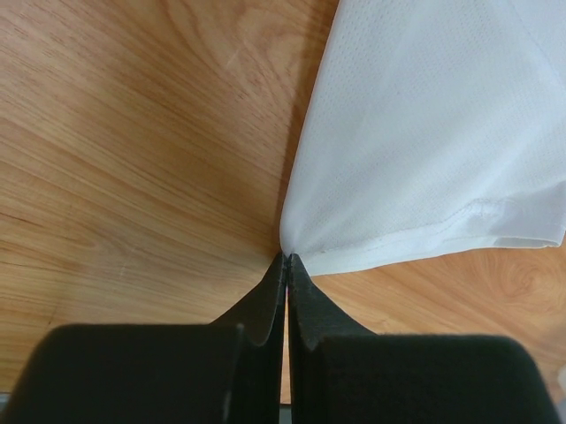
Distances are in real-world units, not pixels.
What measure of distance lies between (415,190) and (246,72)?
90 millimetres

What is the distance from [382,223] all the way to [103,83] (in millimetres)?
120

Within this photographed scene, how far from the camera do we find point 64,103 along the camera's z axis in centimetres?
8.7

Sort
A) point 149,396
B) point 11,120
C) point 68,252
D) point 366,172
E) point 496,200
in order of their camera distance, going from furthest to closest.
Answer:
1. point 496,200
2. point 366,172
3. point 68,252
4. point 11,120
5. point 149,396

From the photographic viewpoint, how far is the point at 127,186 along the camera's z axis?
0.348 feet

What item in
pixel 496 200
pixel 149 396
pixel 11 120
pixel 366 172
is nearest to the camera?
pixel 149 396

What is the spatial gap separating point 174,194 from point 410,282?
145 millimetres

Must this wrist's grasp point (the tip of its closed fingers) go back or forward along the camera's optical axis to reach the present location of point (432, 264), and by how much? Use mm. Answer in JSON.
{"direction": "forward", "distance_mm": 47}

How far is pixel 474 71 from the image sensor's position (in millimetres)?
124

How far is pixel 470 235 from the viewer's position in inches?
7.24

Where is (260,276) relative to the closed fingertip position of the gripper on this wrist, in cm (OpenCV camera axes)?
(-1.1, 0.7, 0.2)

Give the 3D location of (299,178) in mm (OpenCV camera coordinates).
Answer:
(4, -13, 128)

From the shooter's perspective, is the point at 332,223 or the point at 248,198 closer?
the point at 248,198

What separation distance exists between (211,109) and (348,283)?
11.4 centimetres

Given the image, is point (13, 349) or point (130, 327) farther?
point (13, 349)

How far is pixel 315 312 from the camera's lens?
0.278ft

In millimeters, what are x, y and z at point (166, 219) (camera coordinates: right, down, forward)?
(-42, 2, 118)

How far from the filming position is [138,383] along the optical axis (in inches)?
1.18

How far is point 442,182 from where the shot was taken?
152mm

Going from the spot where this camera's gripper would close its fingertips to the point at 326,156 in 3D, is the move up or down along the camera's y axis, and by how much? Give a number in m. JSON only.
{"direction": "up", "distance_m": 0.041}

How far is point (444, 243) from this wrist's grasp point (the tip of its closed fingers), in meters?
0.089

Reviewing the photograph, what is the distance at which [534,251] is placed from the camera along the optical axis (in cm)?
23.4

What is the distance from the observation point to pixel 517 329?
317mm

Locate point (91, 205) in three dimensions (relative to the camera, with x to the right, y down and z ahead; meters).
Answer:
(-0.061, -0.003, 0.105)

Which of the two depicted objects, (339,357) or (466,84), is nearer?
(339,357)

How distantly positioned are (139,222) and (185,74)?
2.00 inches

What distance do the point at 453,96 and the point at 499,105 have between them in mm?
24
